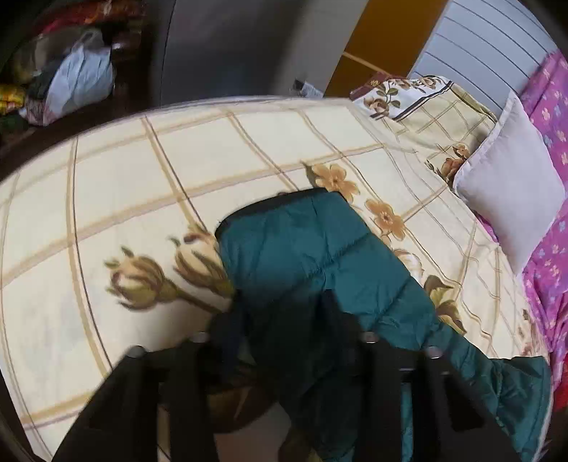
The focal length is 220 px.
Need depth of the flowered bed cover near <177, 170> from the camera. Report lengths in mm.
Roughly 172 millimetres.
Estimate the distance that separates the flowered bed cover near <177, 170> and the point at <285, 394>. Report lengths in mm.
Roughly 184 millimetres.
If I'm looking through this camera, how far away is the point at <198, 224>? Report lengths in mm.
Roughly 148 millimetres.
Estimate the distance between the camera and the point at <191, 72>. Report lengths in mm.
Roughly 658 millimetres.
